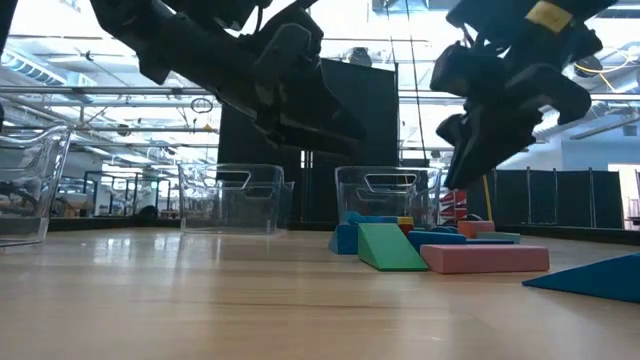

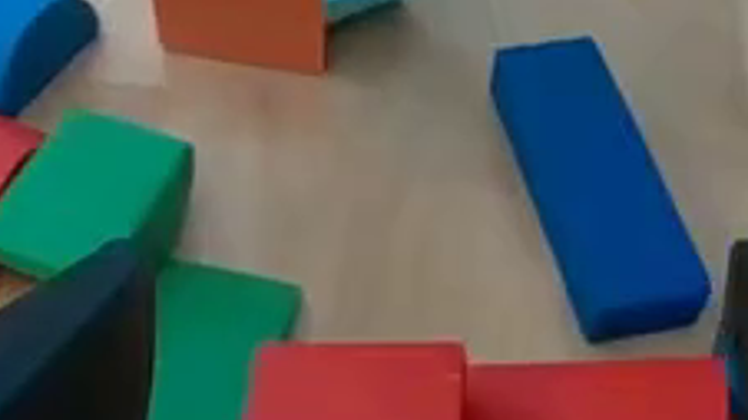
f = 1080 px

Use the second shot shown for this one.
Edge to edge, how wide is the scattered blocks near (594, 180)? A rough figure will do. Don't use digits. One inch
